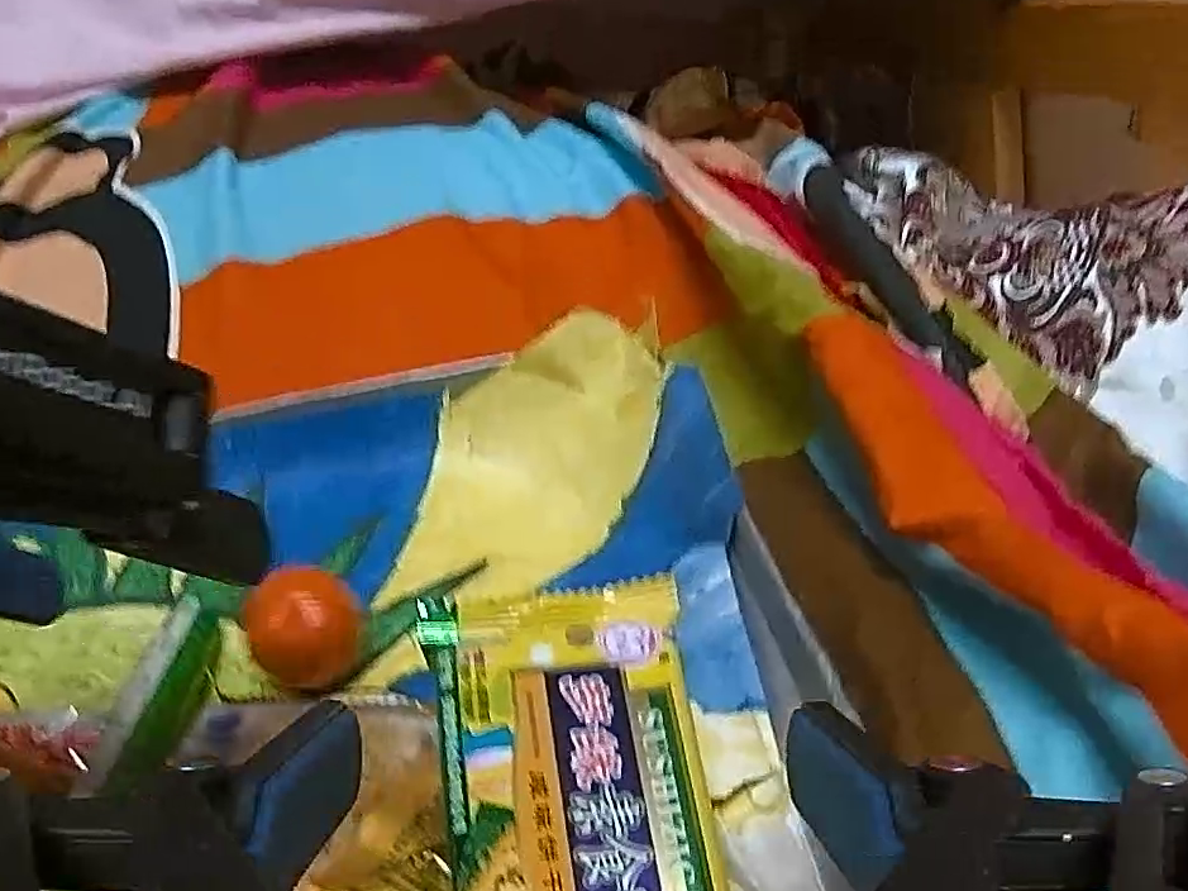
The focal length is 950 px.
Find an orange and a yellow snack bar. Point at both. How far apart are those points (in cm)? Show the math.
Orange: at (306, 627), depth ≈ 24.7 cm
Yellow snack bar: at (587, 867), depth ≈ 16.4 cm
Difference across the image ≈ 8.1 cm
Depth difference = 24.7 − 16.4 = 8.3 cm
Total distance = √(difference across the image² + depth difference²) = √(8.1² + 8.3²) = 11.6 cm
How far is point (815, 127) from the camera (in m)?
0.601
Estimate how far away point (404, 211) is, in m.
0.411
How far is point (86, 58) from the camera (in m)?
0.499
